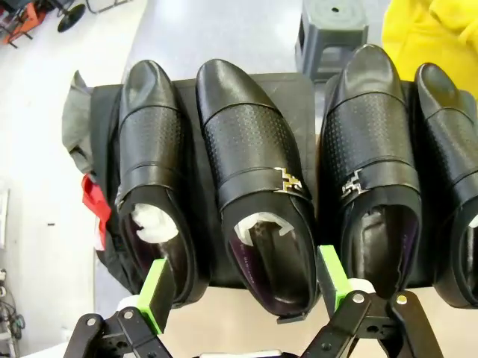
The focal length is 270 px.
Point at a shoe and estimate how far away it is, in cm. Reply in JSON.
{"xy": [264, 203], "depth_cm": 20.6}
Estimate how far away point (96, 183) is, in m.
0.814
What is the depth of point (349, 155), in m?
0.229
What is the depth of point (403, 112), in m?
0.229
